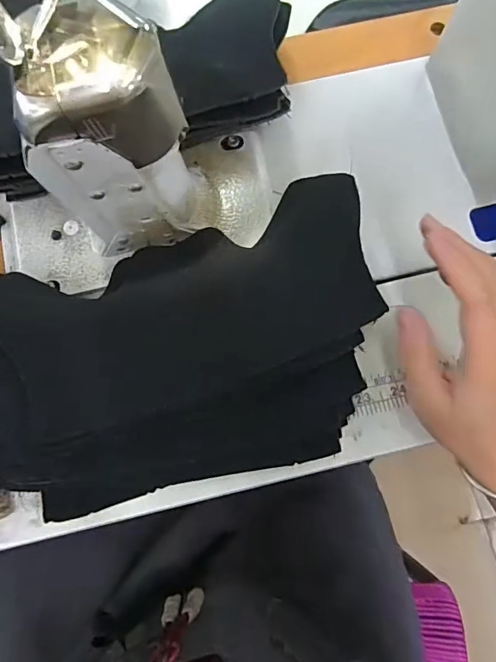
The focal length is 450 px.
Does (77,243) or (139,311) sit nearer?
(139,311)

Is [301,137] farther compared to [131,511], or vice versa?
[301,137]

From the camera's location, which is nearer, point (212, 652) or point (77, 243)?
point (77, 243)

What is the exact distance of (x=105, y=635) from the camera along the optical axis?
0.355m

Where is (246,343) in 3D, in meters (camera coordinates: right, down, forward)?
(0.000, 0.007, 0.284)

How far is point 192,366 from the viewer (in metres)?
0.280

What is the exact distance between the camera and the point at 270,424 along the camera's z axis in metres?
0.285

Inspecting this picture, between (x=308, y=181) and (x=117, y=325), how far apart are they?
16.2 centimetres

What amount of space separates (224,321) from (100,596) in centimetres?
32.2

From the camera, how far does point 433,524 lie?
849 millimetres

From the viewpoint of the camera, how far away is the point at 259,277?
0.287 meters

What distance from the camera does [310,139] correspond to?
1.124ft

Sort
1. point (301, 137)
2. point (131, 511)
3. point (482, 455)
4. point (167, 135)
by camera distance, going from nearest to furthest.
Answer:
point (167, 135), point (482, 455), point (131, 511), point (301, 137)

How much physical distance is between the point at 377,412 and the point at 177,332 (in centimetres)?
14.6

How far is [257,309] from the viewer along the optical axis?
285 mm

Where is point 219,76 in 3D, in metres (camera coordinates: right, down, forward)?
(-0.019, -0.172, 0.289)

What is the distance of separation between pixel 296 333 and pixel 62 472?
0.538ft

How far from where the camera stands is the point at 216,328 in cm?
28.4

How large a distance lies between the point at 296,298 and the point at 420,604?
488 mm

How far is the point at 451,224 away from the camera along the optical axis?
338 millimetres

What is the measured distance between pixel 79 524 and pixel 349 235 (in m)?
0.255

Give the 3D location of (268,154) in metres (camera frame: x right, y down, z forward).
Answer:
(0.017, -0.141, 0.344)

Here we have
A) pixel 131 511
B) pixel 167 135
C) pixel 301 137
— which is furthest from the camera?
pixel 301 137
